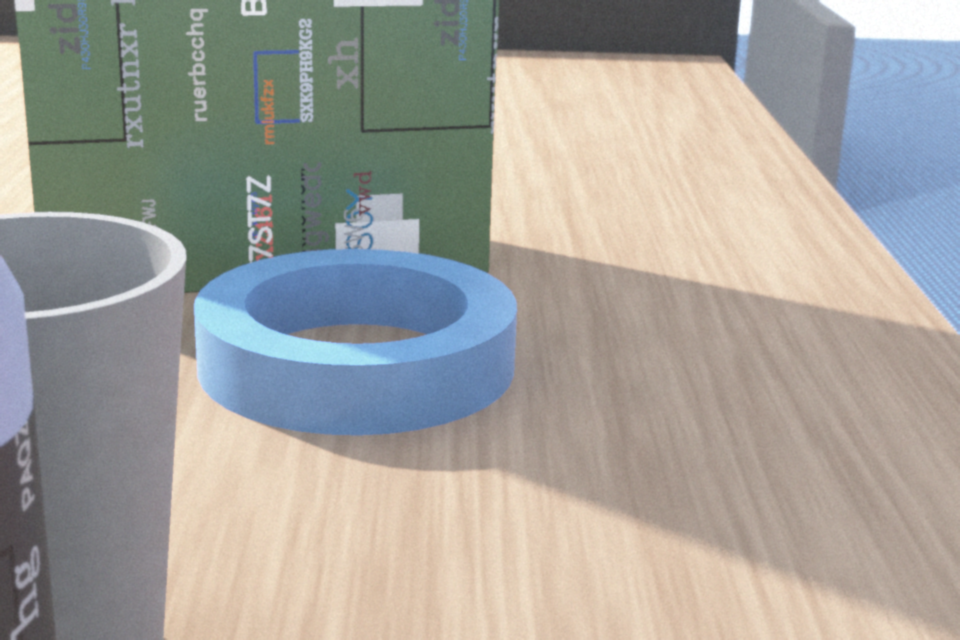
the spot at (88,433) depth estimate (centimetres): 27.9
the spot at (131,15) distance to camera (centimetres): 51.0
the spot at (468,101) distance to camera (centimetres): 55.6
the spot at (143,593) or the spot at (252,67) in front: spot at (143,593)
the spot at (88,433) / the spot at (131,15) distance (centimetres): 27.0
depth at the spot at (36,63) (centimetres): 50.8
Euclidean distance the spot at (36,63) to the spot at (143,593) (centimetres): 26.4
